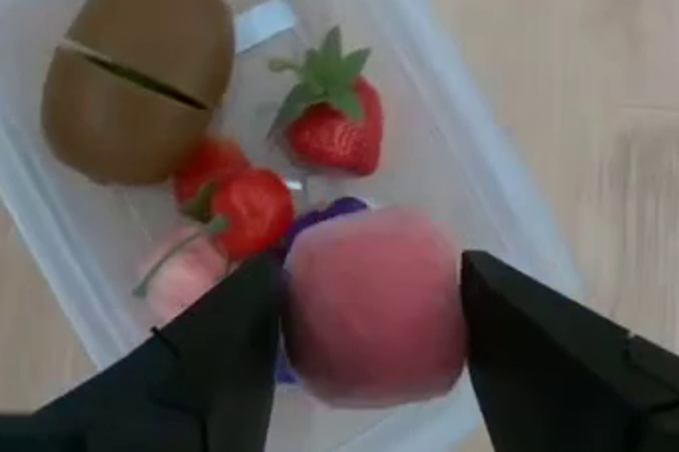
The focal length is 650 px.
In the picture, is moving to the brown round fruit near [138, 76] from the centre a move towards or away from the right edge? -> away from
Would a right-to-left scan of this photo reach the pink round fruit near [375, 303] before the brown round fruit near [138, 76]? -> yes
